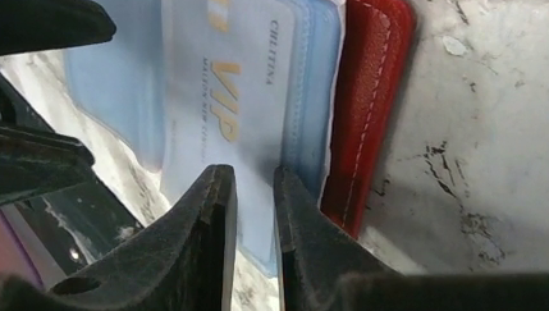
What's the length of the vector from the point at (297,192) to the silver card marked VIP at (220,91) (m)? 0.050 m
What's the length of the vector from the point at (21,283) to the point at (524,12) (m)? 0.092 m
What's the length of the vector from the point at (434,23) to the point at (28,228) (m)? 0.399 m
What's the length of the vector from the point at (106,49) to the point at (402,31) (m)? 0.121 m
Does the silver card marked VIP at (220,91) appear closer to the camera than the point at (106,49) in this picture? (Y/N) Y
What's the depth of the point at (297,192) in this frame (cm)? 11.9 cm
